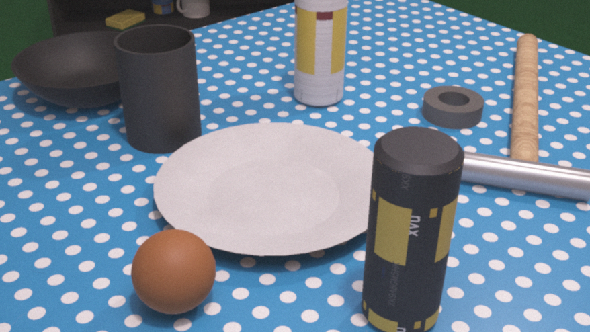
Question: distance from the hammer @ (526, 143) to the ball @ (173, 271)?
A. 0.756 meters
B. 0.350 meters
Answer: B.

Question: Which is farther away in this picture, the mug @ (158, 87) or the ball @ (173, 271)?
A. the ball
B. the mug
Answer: B.

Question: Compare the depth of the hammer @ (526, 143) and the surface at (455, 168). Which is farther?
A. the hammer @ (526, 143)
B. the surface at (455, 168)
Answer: A.

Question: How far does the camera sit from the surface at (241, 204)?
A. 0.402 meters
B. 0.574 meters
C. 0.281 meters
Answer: B.

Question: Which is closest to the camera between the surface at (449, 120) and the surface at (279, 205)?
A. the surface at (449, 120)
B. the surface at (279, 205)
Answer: B.

